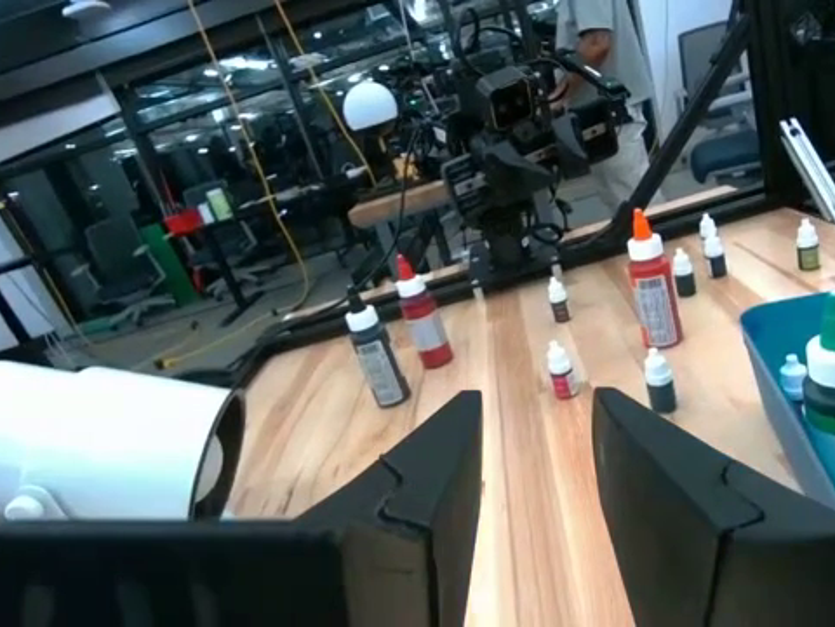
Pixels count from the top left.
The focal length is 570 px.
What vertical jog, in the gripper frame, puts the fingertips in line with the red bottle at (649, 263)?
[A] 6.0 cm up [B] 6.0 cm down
B
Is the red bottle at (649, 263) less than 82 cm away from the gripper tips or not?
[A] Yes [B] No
A
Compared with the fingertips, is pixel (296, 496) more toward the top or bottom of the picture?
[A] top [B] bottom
B
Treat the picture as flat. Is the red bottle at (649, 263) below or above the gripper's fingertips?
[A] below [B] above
B
